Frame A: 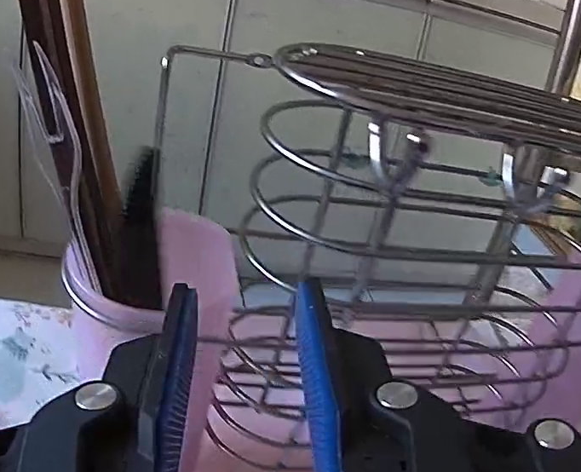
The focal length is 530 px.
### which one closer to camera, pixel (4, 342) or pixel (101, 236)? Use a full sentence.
The nearer to the camera, of pixel (4, 342) and pixel (101, 236), is pixel (101, 236).

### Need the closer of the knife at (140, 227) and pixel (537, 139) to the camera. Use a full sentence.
Out of the knife at (140, 227) and pixel (537, 139), closest to the camera is pixel (537, 139).

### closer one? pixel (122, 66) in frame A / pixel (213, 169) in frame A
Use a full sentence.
Of pixel (122, 66) in frame A and pixel (213, 169) in frame A, nearest the camera position is pixel (122, 66) in frame A.

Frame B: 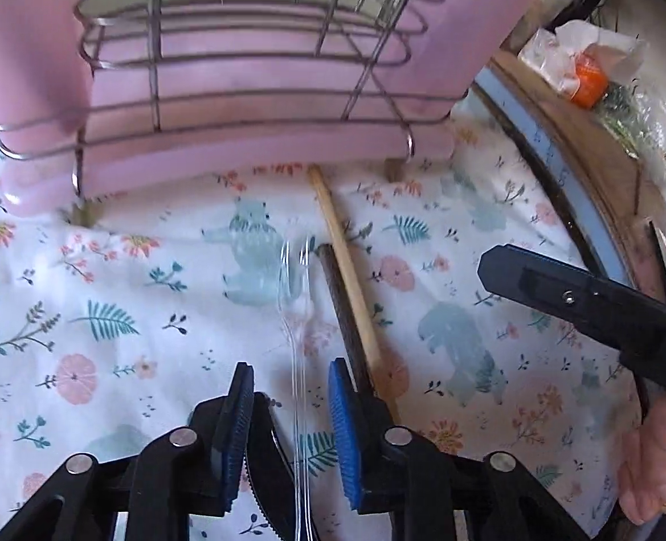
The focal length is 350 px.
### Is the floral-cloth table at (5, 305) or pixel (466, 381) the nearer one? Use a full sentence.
Comparing how far the floral-cloth table at (5, 305) and pixel (466, 381) are from the camera, the nearer is the floral-cloth table at (5, 305).

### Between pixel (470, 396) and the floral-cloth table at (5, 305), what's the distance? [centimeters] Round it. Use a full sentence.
Measured point to point, pixel (470, 396) and the floral-cloth table at (5, 305) are 24 cm apart.

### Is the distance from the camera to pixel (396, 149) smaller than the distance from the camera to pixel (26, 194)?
Nope.

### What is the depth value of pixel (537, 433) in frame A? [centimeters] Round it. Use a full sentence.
Pixel (537, 433) in frame A has a depth from the camera of 7 cm.

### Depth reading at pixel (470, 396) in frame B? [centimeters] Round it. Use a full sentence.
Along the camera's viewing axis, pixel (470, 396) in frame B is 17 cm out.

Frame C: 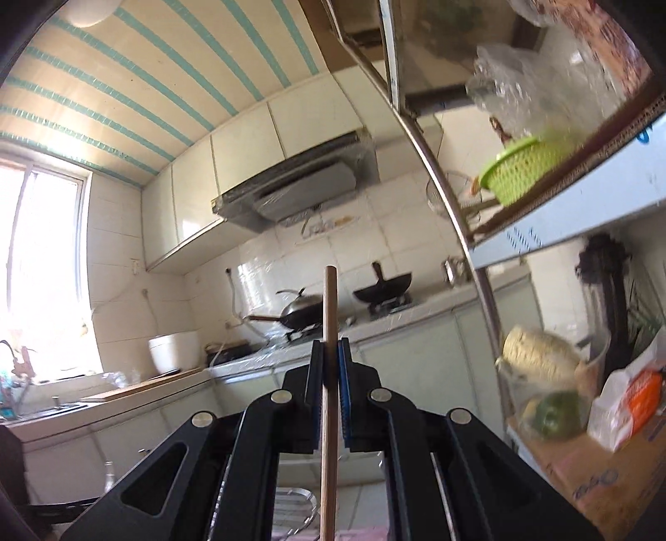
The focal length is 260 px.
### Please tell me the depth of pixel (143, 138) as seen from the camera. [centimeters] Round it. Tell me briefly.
Pixel (143, 138) has a depth from the camera of 120 cm.

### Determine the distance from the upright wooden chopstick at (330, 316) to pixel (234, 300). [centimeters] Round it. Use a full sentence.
From the upright wooden chopstick at (330, 316) to pixel (234, 300) it is 181 cm.

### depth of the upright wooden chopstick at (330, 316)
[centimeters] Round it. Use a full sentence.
The camera is separated from the upright wooden chopstick at (330, 316) by 13 cm.

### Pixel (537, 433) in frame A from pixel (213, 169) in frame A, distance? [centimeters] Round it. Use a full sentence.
The estimated distance from pixel (213, 169) in frame A to pixel (537, 433) in frame A is 105 cm.

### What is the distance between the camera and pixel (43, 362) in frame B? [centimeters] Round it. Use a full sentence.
Pixel (43, 362) in frame B has a depth from the camera of 11 cm.

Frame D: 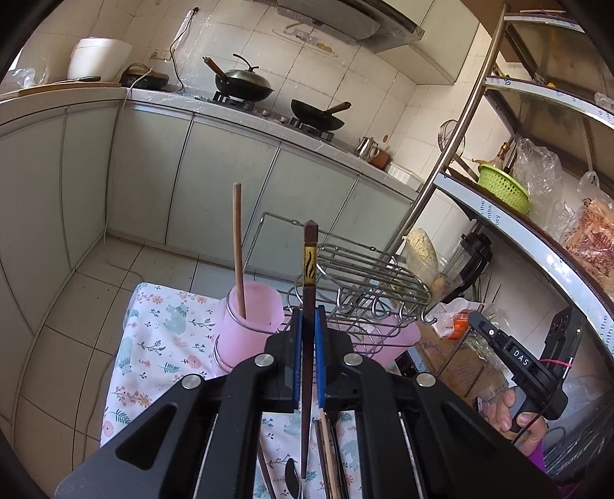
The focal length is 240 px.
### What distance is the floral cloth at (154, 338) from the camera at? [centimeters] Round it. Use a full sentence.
The camera sees the floral cloth at (154, 338) at a depth of 29 cm.

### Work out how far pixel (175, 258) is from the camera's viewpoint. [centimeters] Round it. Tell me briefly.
Pixel (175, 258) sits 112 cm from the camera.

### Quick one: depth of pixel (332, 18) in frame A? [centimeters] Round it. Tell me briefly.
Pixel (332, 18) in frame A sits 96 cm from the camera.

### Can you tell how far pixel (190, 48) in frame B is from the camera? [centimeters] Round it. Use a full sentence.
The range from the camera to pixel (190, 48) in frame B is 17 cm.

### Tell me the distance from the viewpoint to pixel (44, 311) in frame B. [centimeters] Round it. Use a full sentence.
The camera sees pixel (44, 311) in frame B at a depth of 12 cm.

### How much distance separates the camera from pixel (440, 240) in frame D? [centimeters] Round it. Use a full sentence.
Along the camera's viewing axis, pixel (440, 240) in frame D is 101 cm out.

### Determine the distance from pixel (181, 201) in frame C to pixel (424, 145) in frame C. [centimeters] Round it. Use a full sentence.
The direct distance between pixel (181, 201) in frame C and pixel (424, 145) in frame C works out to 159 cm.

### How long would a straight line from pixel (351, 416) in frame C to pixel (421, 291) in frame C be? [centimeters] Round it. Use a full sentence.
The vector from pixel (351, 416) in frame C to pixel (421, 291) in frame C has a length of 151 cm.

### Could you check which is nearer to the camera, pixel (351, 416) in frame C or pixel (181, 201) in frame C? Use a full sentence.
From the camera's viewpoint, the closer of pixel (351, 416) in frame C and pixel (181, 201) in frame C is pixel (351, 416) in frame C.

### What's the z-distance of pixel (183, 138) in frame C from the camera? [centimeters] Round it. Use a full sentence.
The distance between the camera and pixel (183, 138) in frame C comes out to 140 cm.

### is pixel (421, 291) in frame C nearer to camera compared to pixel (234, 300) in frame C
Yep.

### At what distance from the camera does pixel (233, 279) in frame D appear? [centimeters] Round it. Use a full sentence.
Measured from the camera, pixel (233, 279) in frame D is 122 cm away.

